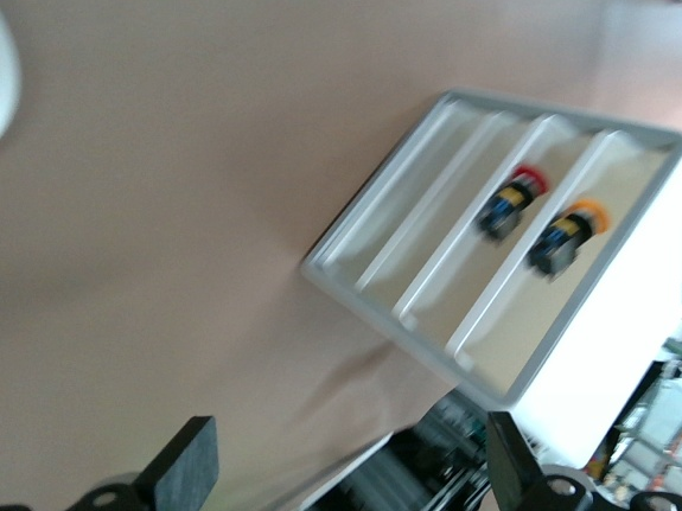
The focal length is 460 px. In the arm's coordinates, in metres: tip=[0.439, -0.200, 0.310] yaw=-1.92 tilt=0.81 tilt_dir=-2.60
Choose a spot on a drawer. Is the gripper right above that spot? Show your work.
Drawer: at (392, 204)
Where the gripper would land: (124, 171)
Error right in the picture ≈ 0.249 m
Error up in the picture ≈ -0.098 m
Picture right, in the arm's axes = (cos(yaw), sin(yaw)) = (cos(-1.92), sin(-1.92)) = (-0.342, -0.940)
Picture up, in the arm's axes = (-sin(yaw), cos(yaw)) = (0.940, -0.342)
Move = error right · picture right + error up · picture up = 0.249 · (-0.342, -0.940) + (-0.098) · (0.940, -0.342) = (-0.177, -0.201) m
Goal = tip + move = (0.439, -0.200) + (-0.177, -0.201) = (0.262, -0.401) m
Distance to move = √((-0.177)² + (-0.201)²) = 0.268 m
Lined up (within 0.02 m)? 0.268 ≥ 0.02, so no
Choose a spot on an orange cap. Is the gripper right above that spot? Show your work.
Orange cap: at (568, 230)
Where the gripper would land: (124, 171)
Error right in the picture ≈ 0.284 m
Error up in the picture ≈ -0.060 m
Picture right, in the arm's axes = (cos(yaw), sin(yaw)) = (cos(-1.92), sin(-1.92)) = (-0.342, -0.940)
Picture up, in the arm's axes = (-sin(yaw), cos(yaw)) = (0.940, -0.342)
Move = error right · picture right + error up · picture up = 0.284 · (-0.342, -0.940) + (-0.060) · (0.940, -0.342) = (-0.154, -0.246) m
Goal = tip + move = (0.439, -0.200) + (-0.154, -0.246) = (0.285, -0.446) m
Distance to move = √((-0.154)² + (-0.246)²) = 0.290 m
Lined up (within 0.02 m)? 0.290 ≥ 0.02, so no
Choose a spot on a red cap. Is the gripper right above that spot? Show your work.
Red cap: at (535, 177)
Where the gripper would land: (124, 171)
Error right in the picture ≈ 0.317 m
Error up in the picture ≈ -0.040 m
Picture right, in the arm's axes = (cos(yaw), sin(yaw)) = (cos(-1.92), sin(-1.92)) = (-0.342, -0.940)
Picture up, in the arm's axes = (-sin(yaw), cos(yaw)) = (0.940, -0.342)
Move = error right · picture right + error up · picture up = 0.317 · (-0.342, -0.940) + (-0.040) · (0.940, -0.342) = (-0.146, -0.284) m
Goal = tip + move = (0.439, -0.200) + (-0.146, -0.284) = (0.293, -0.484) m
Distance to move = √((-0.146)² + (-0.284)²) = 0.319 m
Lined up (within 0.02 m)? 0.319 ≥ 0.02, so no
